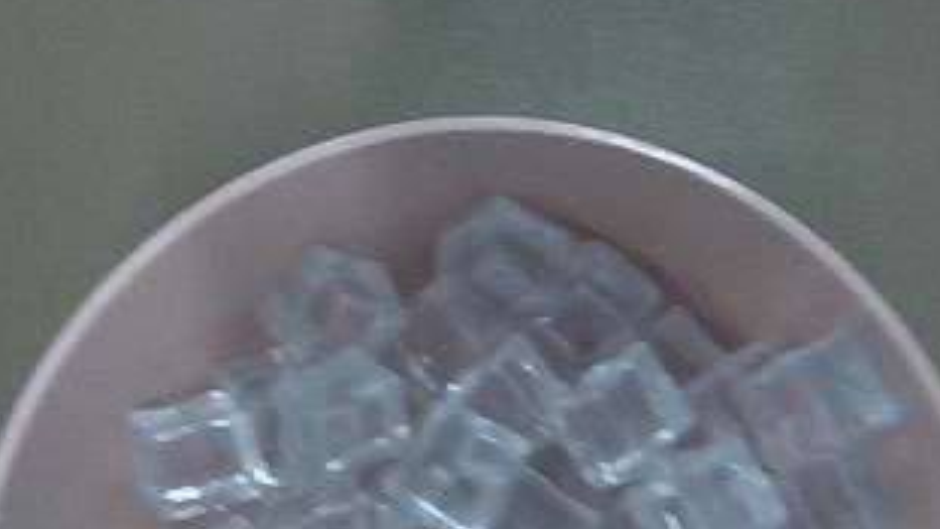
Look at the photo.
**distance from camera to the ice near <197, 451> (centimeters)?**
It's about 31.0 centimeters away.

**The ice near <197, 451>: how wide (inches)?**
I'd put it at 1.1 inches.

